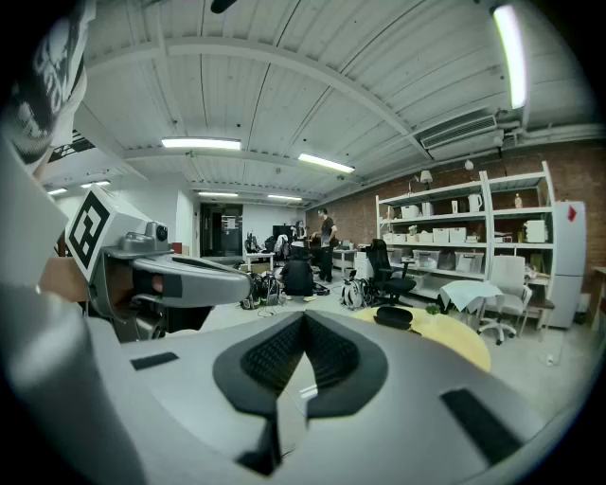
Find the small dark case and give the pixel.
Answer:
(394, 317)

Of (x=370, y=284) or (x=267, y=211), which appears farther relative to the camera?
(x=267, y=211)

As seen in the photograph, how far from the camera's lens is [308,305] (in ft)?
7.279

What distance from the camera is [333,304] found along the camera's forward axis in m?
2.209

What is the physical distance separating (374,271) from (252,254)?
93.53 inches

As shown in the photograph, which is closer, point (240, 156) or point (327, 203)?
point (240, 156)

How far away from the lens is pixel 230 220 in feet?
16.461

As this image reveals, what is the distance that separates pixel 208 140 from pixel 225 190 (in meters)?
2.964

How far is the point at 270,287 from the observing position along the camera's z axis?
2154 millimetres

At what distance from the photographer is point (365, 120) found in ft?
5.529

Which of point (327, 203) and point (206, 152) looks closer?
point (206, 152)

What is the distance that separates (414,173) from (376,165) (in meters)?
0.908

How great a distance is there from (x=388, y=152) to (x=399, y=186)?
80.8cm

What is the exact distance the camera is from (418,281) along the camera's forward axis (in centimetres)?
195.0

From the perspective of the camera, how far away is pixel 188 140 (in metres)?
1.436

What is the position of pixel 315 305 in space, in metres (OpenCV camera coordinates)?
(0.223, 1.077, 2.200)

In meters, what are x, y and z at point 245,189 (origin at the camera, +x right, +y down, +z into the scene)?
(-1.825, -1.603, 4.325)

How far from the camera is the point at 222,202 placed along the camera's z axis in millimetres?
4799
